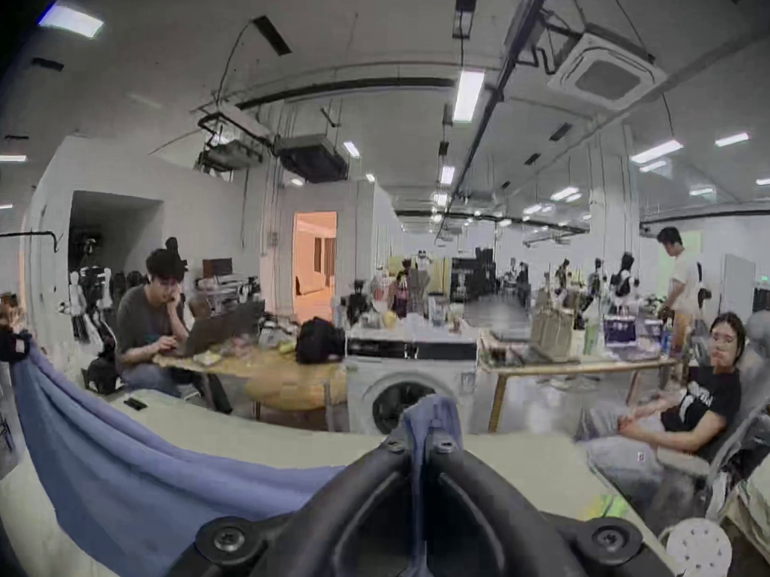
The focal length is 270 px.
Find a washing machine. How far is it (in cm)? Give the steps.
Location: (401, 365)
Edges: (347, 380), (476, 373)
Size in pixels = √((476 − 347)² + (380 − 373)²) = 129 px
True size ≈ 59.1 cm
Depth = focal length × true size / size in pixels = 270 × 59.1 / 129 = 123.7 cm
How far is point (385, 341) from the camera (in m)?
1.164
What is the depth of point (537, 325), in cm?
126.3
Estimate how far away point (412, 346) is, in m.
1.168
